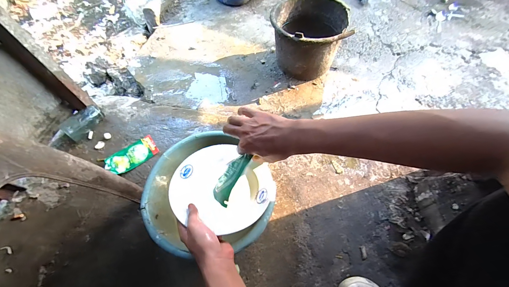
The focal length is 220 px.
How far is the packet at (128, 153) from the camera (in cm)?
72.8
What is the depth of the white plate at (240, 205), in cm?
46.7
